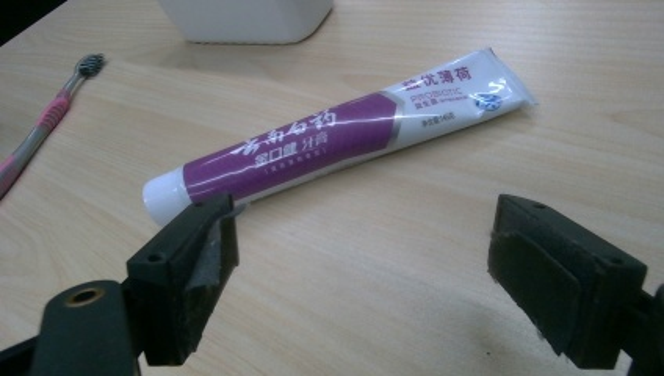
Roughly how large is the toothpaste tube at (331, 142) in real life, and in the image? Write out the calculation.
Real span ≈ 19.7 cm
Endpoints: (149, 212), (514, 73)
Apparent span = √((514 − 149)² + (212 − 73)²) = 391 px
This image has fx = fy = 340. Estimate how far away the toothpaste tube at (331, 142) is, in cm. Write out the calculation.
Distance = focal length × real span ÷ apparent span = 340 × 19.7 ÷ 391 = 17.1 cm
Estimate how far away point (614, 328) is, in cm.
6.4
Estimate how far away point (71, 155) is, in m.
0.261
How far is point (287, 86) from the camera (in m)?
0.238
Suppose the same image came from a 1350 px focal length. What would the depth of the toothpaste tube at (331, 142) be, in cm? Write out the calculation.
Distance = focal length × real span ÷ apparent span = 1350 × 19.7 ÷ 391 = 68.0 cm
